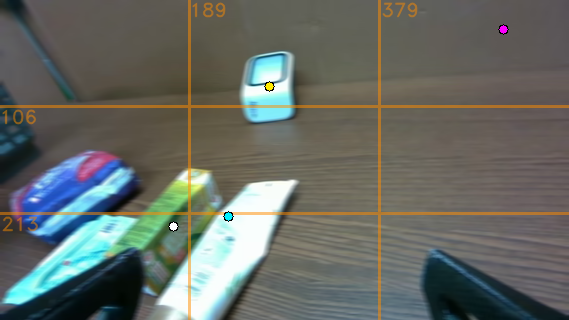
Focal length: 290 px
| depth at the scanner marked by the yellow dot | 50.4 cm |
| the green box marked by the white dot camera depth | 29.7 cm |
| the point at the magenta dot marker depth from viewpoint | 48.0 cm |
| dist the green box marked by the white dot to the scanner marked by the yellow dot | 29.9 cm |
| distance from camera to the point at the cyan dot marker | 31.2 cm |
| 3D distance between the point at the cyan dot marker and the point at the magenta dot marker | 54.1 cm |
